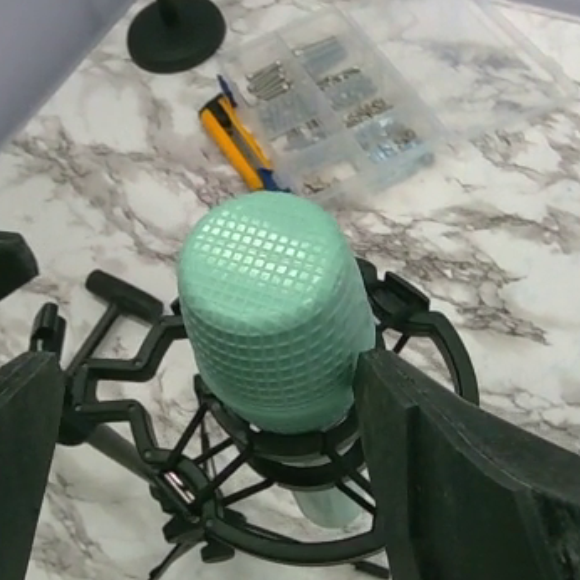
Question: If you counted objects on each side of the photo's vertical midline, which side's count, right or left, would include the stand at (186,480)?
Answer: Left.

Question: Does the stand at (186,480) come before or after the image centre in a left-to-right scan?
Answer: Before.

